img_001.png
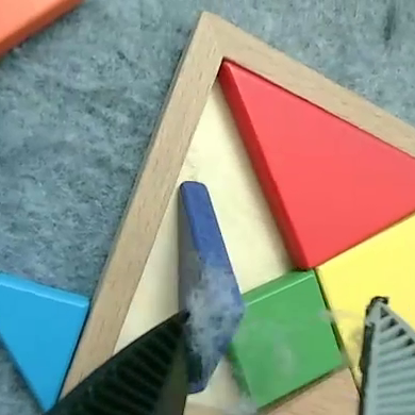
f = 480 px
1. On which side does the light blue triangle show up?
Left.
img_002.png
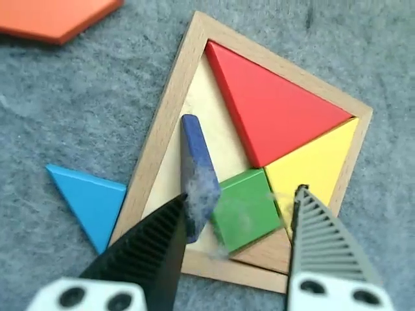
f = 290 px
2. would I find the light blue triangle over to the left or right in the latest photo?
Left.
